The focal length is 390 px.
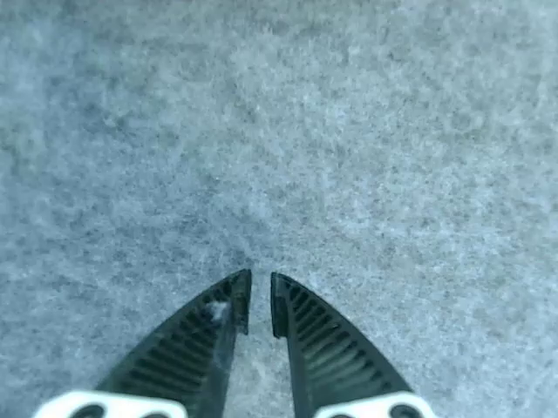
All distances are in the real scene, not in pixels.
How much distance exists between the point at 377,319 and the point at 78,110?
0.125 m

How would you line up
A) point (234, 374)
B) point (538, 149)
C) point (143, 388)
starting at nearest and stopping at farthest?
1. point (143, 388)
2. point (234, 374)
3. point (538, 149)

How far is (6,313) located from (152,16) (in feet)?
0.363

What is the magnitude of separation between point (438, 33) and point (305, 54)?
52mm

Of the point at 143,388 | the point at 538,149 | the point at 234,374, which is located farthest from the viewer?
the point at 538,149

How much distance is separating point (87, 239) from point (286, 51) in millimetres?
95

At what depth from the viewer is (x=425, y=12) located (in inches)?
5.94

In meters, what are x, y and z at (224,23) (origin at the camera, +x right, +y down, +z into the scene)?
(-0.024, -0.067, 0.143)

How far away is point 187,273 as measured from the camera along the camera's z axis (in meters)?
0.131

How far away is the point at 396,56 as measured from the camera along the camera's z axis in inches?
5.81

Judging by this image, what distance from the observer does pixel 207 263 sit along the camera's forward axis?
0.433 feet

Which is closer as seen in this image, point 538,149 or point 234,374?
point 234,374

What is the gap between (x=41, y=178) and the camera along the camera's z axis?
0.130m

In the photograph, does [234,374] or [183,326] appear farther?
[234,374]

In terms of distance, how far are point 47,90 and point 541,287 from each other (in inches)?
7.39

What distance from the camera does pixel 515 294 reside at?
14.2cm

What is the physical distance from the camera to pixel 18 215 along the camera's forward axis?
128 millimetres

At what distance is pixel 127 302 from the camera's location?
0.420 feet

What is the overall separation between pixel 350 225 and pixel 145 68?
0.298ft

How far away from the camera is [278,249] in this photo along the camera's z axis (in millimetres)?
135

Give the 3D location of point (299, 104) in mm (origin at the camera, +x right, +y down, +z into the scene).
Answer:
(3, -38, 142)

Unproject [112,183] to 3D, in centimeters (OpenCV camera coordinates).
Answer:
(-6.0, -0.9, 13.2)

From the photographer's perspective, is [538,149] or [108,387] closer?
[108,387]
